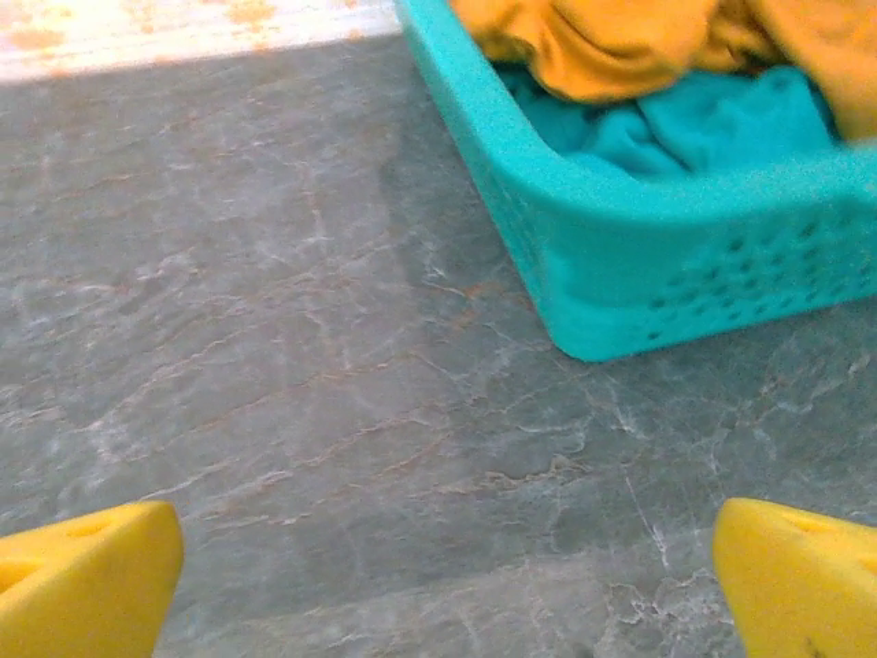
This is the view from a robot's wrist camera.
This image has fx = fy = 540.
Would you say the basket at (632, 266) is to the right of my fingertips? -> yes
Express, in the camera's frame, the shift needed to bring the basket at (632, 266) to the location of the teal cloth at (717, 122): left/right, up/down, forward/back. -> 43 mm to the right, 52 mm up and 43 mm forward
